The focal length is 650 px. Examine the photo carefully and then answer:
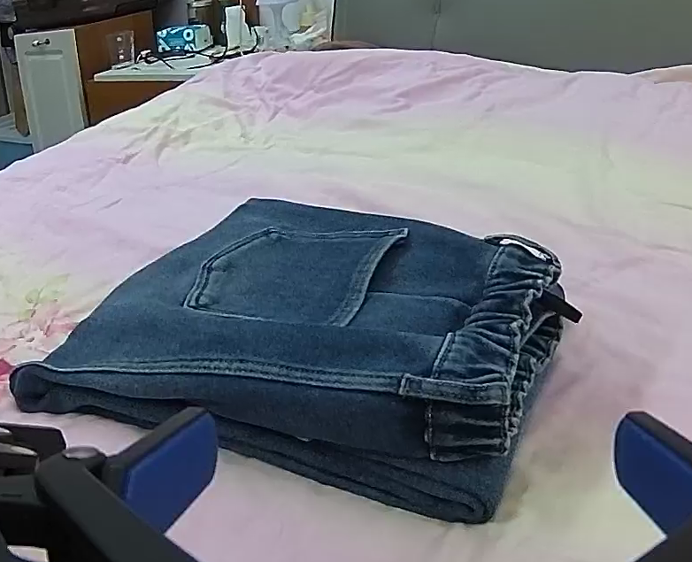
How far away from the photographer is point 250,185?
2.343ft

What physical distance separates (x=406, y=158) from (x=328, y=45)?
79.4 centimetres

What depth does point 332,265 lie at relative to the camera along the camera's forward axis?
1.518ft

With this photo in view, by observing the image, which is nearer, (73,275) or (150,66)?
(73,275)

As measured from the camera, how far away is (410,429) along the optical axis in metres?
0.320

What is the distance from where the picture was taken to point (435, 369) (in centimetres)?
32.9

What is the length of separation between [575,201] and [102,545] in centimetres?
61.5

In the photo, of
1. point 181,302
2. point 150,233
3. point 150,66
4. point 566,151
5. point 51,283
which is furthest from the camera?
point 150,66

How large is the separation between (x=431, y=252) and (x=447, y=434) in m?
0.166

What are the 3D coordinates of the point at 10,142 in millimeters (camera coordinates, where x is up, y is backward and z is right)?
(525, -2315, -1335)

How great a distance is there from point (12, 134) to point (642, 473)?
102.49 inches

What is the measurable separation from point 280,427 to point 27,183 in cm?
57.0

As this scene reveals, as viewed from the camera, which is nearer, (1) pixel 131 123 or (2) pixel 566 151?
(2) pixel 566 151

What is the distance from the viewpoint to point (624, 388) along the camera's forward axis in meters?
0.384

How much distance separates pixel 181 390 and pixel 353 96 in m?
0.675

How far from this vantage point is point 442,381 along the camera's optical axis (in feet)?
1.038

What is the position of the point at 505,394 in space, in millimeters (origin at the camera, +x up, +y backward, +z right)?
(-56, -316, 78)

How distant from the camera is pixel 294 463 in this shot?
0.361 m

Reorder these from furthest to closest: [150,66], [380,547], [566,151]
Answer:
[150,66], [566,151], [380,547]

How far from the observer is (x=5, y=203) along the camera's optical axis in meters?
0.707

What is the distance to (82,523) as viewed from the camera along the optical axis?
73mm

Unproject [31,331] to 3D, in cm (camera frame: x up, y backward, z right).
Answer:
(-4.2, -49.1, -25.6)

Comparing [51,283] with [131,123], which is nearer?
[51,283]
